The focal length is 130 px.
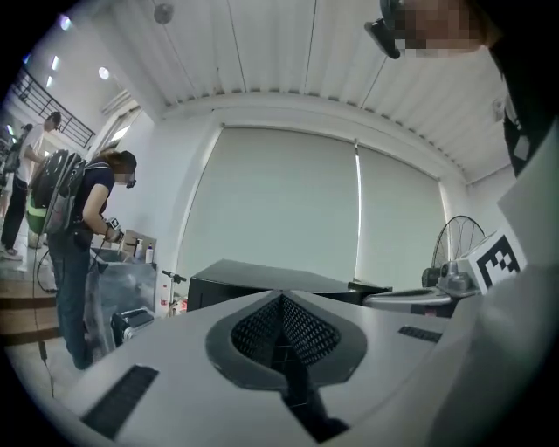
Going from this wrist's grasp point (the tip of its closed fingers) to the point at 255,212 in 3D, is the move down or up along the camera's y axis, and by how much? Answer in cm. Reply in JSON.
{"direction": "up", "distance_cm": 15.4}

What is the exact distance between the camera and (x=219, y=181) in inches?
48.78

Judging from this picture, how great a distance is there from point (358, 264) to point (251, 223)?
104.9 cm

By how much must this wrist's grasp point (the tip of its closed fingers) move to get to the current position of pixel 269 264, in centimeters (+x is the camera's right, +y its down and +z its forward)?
(-10.0, 29.3, 98.6)

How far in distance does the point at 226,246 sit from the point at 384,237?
60.31 inches

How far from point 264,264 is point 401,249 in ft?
4.673

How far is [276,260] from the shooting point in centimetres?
110.2

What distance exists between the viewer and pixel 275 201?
47.04 inches

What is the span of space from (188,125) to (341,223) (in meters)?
2.051

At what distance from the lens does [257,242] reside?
3.712 ft

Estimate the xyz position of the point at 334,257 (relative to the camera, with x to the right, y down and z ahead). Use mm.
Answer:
(483, 305, 1100)

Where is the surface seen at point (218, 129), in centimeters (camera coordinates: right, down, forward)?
(-75.2, -115.3, 133.0)

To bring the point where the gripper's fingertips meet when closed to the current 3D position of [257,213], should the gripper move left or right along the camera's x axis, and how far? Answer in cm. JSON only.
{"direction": "left", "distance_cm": 21.6}

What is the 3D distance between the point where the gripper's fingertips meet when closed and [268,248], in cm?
103.0

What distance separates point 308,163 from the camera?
4.149 feet

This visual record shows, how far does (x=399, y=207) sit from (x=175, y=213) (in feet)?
7.578

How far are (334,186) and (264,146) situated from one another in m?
0.861

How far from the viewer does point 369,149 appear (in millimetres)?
1317

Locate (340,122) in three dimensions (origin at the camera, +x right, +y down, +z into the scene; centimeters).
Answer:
(67.9, -114.8, 120.6)

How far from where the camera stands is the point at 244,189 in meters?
1.220

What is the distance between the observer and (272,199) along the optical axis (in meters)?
1.198

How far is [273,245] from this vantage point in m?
1.125
